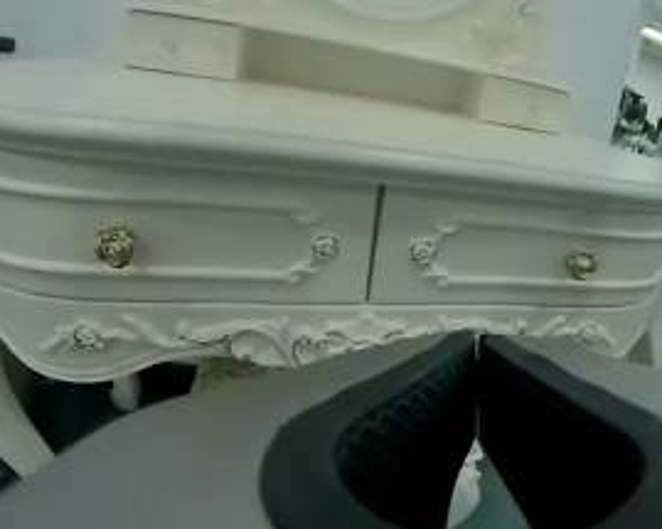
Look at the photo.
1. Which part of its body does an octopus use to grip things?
The suckers on its arms
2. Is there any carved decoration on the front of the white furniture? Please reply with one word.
Yes
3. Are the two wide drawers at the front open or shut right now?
They are shut.
4. distance camera the spot at pixel [596, 257]
Roughly is fine. Reply in plain English.
Around 12 in.
5. From the camera, how far is the spot at pixel [577, 97]? Roughly is fine. Reply in plain English.
I'd say 24 in.
6. Work out how far the dressing table at [249, 242] is from the camera's viewpoint. Roughly is fine. Reply in plain English.
The dressing table at [249, 242] sits about 12 in away.
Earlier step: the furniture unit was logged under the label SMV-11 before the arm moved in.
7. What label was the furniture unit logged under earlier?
The furniture unit was logged under the label SMV-11.
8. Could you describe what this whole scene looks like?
A cream-white, ornate piece of furniture with carved floral trim fills most of the view. It has two wide front drawers with metallic knobs, and a raised section with smaller compartments sits on top. Dark gripper fingers reach in from the bottom of the picture, over a smooth grey surface.
